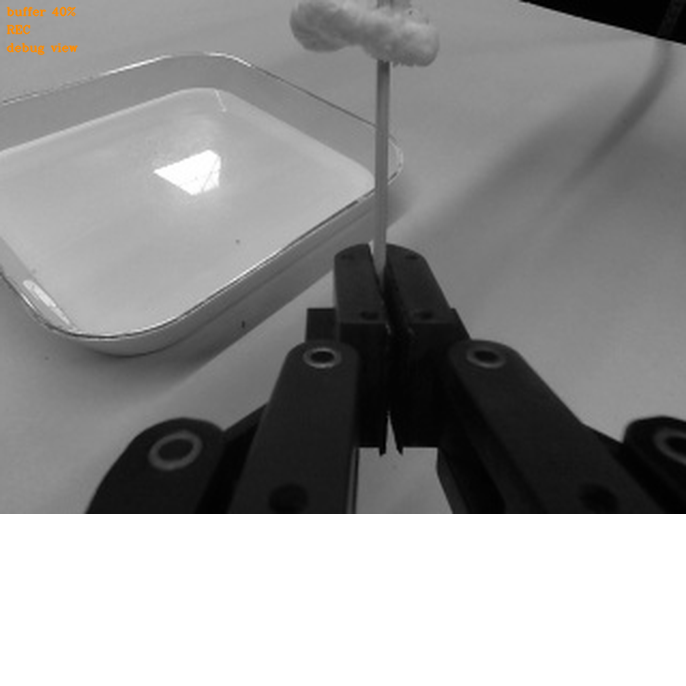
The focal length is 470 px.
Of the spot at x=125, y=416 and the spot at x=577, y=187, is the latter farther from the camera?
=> Yes
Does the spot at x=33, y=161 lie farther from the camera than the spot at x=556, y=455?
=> Yes
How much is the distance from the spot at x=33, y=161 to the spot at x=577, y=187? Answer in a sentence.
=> As the crow flies, the spot at x=33, y=161 to the spot at x=577, y=187 is 24.6 centimetres.
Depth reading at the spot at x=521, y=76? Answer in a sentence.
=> The camera is separated from the spot at x=521, y=76 by 31.3 centimetres.
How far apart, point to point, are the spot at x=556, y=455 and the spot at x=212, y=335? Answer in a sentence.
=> The estimated distance from the spot at x=212, y=335 to the spot at x=556, y=455 is 11.4 centimetres.
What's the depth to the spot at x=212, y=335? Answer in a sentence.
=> The camera is separated from the spot at x=212, y=335 by 14.5 centimetres.
